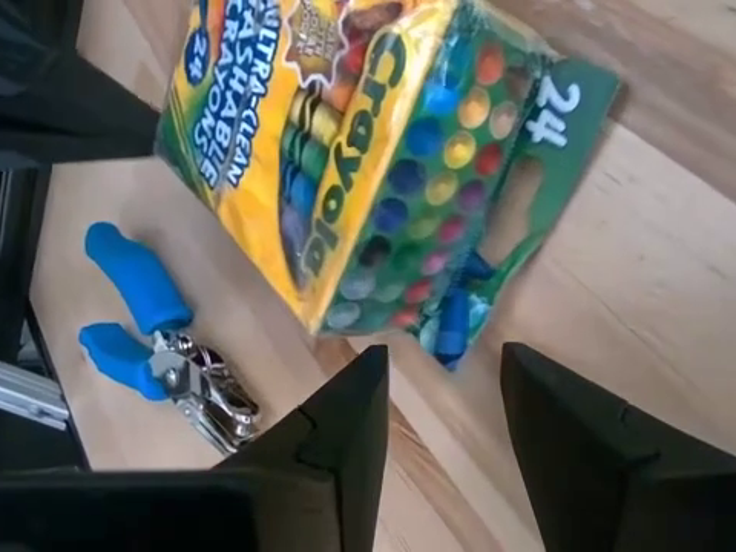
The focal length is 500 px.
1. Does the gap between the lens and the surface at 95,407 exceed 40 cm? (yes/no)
No.
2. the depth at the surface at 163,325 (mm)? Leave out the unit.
202
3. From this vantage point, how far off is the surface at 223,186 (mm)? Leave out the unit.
128
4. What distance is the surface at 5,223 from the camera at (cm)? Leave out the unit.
34.7
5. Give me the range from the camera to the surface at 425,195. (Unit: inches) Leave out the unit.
3.7
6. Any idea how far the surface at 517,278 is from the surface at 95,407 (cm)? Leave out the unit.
27.1
